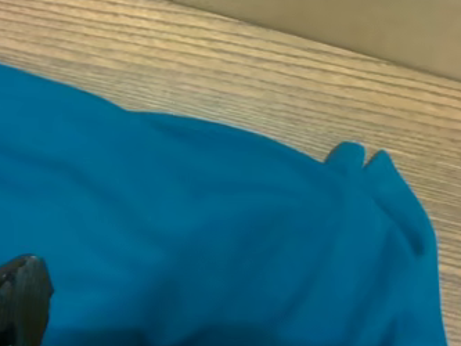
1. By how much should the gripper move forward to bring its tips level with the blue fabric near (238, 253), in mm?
Roughly 158 mm ahead of the tips.
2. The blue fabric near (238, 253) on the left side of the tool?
Yes
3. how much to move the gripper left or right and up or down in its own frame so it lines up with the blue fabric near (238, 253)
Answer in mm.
The gripper should go 13 mm left and 133 mm down.
